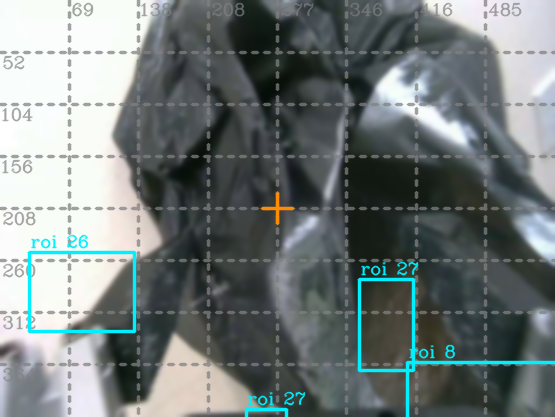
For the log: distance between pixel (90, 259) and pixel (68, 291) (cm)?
2.7
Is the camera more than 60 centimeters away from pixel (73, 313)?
No
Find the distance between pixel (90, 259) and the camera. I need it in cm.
25.3
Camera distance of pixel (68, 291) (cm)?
24.9
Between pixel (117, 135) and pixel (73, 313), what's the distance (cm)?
12.7
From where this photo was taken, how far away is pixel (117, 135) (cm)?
24.1
